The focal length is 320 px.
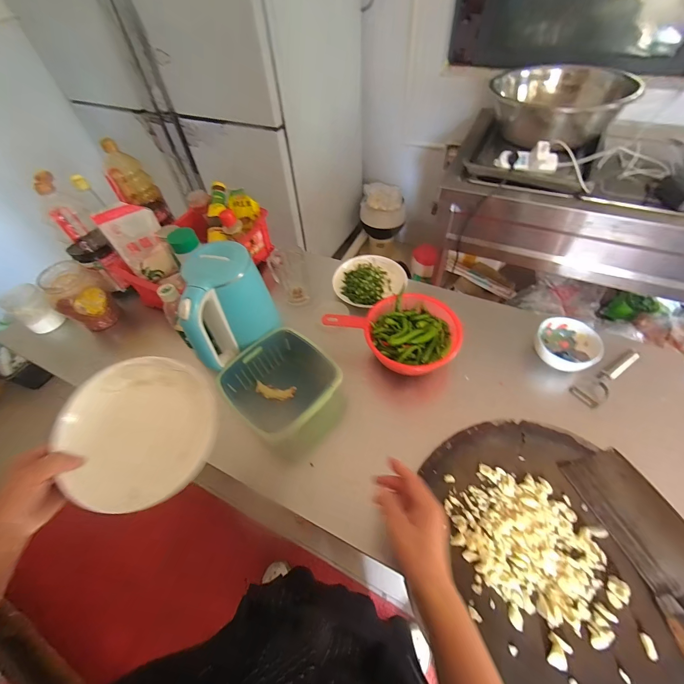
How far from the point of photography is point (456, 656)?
0.294 m

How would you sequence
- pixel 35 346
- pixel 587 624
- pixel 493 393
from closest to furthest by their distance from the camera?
pixel 587 624 → pixel 493 393 → pixel 35 346

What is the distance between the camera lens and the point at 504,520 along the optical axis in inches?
18.62

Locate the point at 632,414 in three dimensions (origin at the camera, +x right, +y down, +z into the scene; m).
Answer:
(0.545, 0.136, 0.603)

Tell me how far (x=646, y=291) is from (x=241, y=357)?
190.8cm

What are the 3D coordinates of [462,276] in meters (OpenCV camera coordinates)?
(0.583, -0.314, 1.553)

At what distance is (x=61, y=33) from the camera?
1.223m

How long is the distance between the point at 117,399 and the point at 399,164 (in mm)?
1765

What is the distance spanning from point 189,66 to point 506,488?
163.8 centimetres

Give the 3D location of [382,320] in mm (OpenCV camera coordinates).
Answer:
(86, -46, 688)

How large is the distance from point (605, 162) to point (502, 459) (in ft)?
3.664

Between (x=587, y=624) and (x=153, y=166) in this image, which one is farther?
(x=153, y=166)

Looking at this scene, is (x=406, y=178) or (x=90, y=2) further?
(x=406, y=178)

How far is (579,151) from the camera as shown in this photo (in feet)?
3.576

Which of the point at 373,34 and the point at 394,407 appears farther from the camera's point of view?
the point at 373,34

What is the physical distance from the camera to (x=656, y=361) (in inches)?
24.68

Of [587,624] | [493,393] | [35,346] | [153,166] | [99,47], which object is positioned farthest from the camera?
[153,166]

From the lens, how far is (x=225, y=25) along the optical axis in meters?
1.139

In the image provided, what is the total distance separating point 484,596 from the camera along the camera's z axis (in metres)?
0.430

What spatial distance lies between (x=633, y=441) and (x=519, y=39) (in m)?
1.952

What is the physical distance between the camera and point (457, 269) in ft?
5.100

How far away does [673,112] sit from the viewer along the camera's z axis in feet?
3.765

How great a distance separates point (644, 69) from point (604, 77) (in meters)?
0.415
